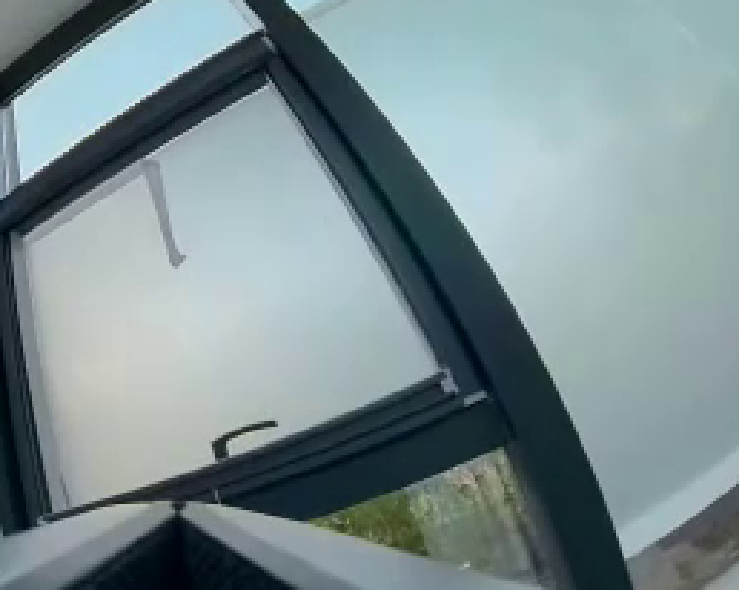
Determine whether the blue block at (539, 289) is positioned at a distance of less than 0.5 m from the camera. Not in view.
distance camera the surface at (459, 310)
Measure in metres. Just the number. 0.644
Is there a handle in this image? Yes.
